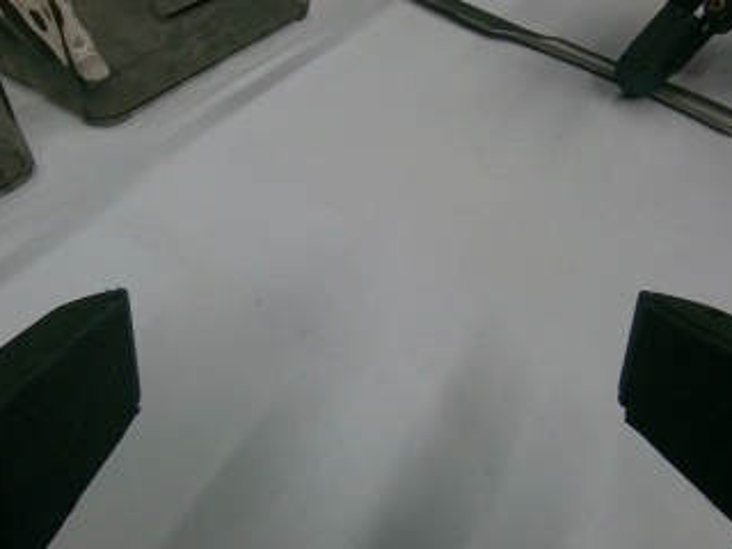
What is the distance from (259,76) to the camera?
0.761 ft

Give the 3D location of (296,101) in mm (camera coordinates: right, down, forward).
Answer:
(-32, -78, 224)

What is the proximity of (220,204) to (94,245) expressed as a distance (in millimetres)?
44

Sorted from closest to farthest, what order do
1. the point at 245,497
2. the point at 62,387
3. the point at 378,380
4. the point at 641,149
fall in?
the point at 62,387 → the point at 245,497 → the point at 378,380 → the point at 641,149

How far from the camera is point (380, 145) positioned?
213mm

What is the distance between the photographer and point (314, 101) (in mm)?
226

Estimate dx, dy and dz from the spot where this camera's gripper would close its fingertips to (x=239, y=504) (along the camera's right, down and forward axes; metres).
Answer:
(-0.033, 0.048, 0.003)

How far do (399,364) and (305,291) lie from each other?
38mm

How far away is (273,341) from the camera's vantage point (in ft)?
0.48

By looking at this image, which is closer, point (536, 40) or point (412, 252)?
point (412, 252)

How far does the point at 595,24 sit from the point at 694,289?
0.22 meters

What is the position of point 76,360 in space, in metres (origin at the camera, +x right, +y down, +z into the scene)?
(-0.041, 0.012, 0.067)

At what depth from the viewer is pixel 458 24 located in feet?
0.98

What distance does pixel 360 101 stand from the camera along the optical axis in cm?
23.2

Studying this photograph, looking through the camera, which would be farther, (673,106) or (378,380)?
(673,106)

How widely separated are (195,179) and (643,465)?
0.17 m

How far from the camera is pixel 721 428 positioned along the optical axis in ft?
0.24

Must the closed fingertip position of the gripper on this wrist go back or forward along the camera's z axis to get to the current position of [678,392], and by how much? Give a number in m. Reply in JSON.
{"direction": "back", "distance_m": 0.035}

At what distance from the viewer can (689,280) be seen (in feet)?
0.63

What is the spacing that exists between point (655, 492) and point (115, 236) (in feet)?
0.58

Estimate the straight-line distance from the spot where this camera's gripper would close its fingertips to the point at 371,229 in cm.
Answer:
7.1

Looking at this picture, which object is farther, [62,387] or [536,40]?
[536,40]

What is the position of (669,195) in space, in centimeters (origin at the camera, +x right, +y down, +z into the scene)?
(13.1, -3.4, 22.3)

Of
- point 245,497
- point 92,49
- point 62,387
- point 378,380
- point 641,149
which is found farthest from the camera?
point 641,149

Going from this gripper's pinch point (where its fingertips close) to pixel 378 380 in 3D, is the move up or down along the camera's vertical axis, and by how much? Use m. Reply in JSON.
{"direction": "down", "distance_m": 0.023}

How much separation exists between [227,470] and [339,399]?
35mm

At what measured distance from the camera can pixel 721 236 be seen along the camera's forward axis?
0.694ft
